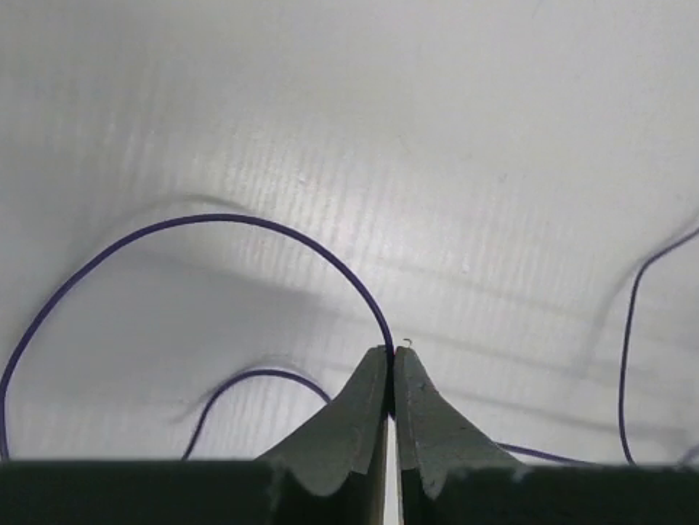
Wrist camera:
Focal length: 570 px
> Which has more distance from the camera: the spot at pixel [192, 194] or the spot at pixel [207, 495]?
The spot at pixel [192, 194].
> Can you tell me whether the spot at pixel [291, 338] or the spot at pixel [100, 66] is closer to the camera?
The spot at pixel [100, 66].
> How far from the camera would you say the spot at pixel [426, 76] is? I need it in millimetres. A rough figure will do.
Approximately 178 millimeters.
